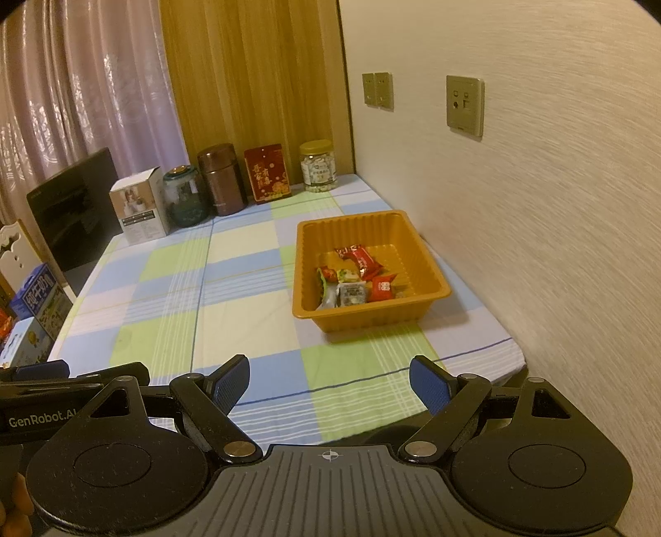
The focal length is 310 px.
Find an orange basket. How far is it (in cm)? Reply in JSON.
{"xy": [388, 236], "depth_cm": 62.1}
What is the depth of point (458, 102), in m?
0.369
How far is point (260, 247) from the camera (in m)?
0.688
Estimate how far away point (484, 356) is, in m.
0.388
